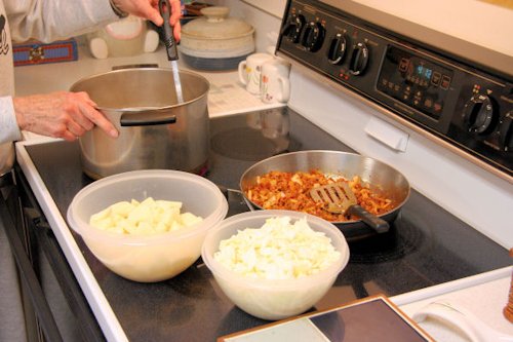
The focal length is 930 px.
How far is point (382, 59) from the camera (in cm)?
169.4
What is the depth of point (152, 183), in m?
1.590
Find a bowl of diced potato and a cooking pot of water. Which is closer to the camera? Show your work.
Bowl of diced potato: pixel (147, 221), depth ~ 145.0 cm
Cooking pot of water: pixel (147, 122), depth ~ 160.0 cm
Compare the depths: 145.0 < 160.0
Answer: bowl of diced potato
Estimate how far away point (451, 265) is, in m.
1.502
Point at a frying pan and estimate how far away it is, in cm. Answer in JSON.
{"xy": [345, 168], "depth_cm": 172.0}
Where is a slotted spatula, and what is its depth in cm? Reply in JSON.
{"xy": [346, 204], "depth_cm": 157.4}
